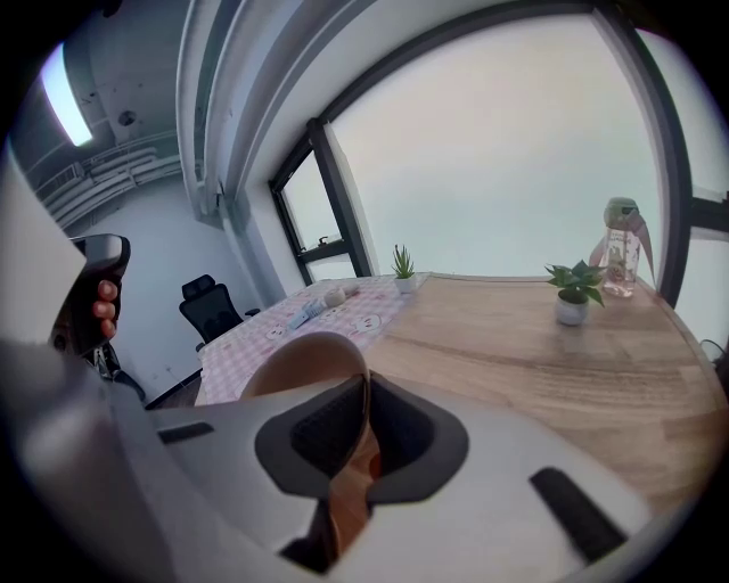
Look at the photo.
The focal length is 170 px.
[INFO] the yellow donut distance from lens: no yellow donut in this image
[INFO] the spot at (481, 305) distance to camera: 321 mm
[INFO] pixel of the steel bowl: not visible
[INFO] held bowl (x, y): (300, 362)
